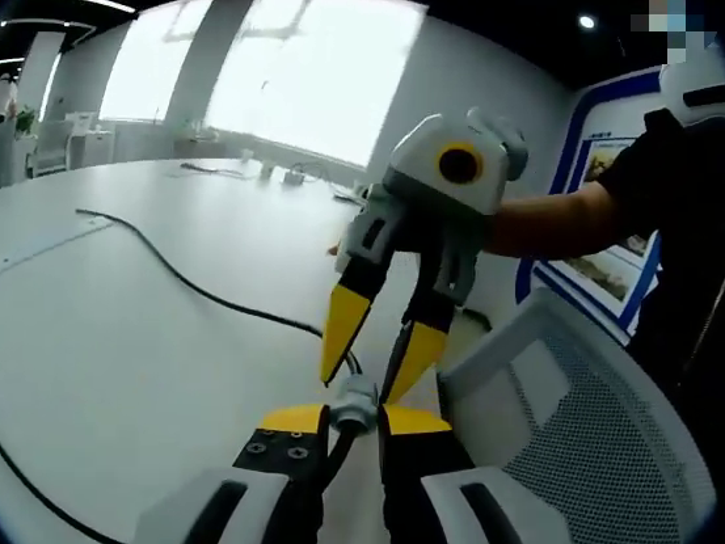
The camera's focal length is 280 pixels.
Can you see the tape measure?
no
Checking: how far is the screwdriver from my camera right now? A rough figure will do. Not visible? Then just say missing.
missing
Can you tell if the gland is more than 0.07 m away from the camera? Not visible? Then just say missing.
yes
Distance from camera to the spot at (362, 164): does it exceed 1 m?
yes
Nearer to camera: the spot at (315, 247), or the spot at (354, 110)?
the spot at (315, 247)
